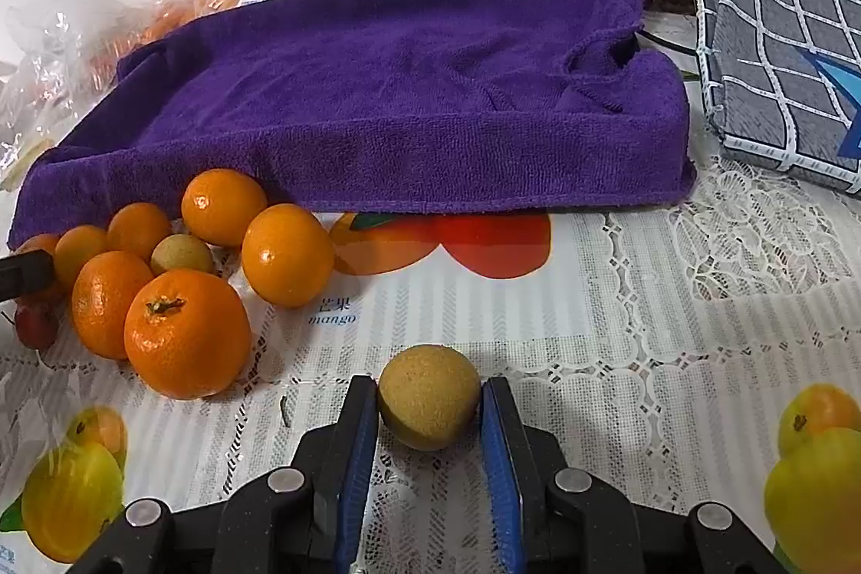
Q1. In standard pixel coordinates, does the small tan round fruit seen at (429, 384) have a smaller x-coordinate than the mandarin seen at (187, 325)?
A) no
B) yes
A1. A

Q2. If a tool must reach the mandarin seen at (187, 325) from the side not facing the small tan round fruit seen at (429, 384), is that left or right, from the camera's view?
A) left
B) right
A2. A

